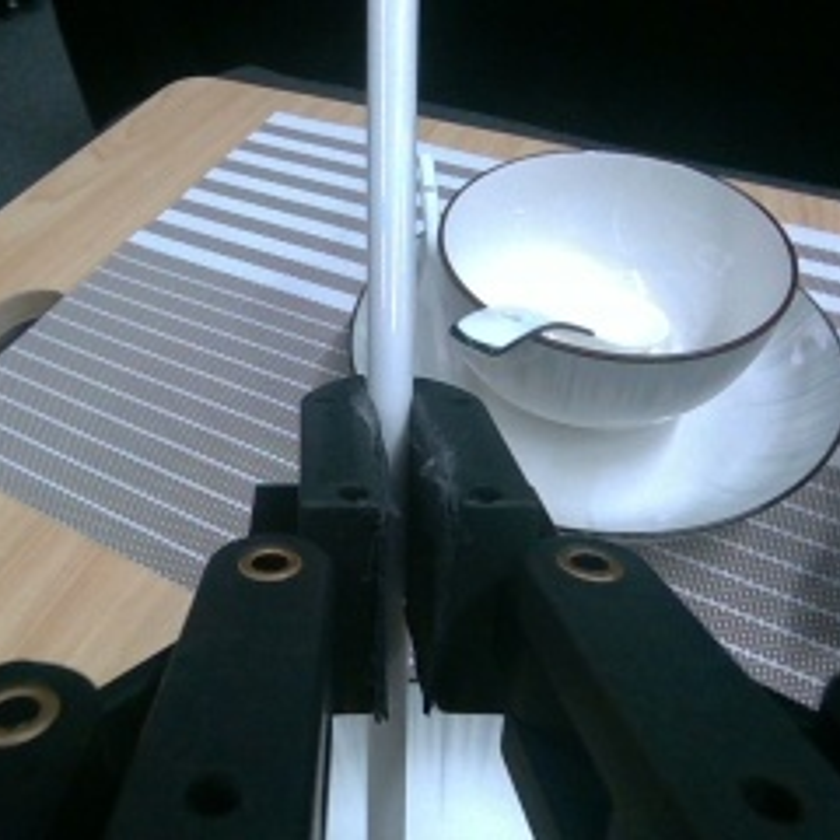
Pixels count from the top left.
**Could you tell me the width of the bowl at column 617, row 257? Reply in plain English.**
The breadth of the bowl at column 617, row 257 is about 10.9 centimeters.

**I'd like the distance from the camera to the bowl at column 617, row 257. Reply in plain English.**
From the lens, the bowl at column 617, row 257 is about 29.3 centimeters away.

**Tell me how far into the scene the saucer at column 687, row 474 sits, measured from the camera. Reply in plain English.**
The z-distance from the camera to the saucer at column 687, row 474 is 26.9 centimeters.

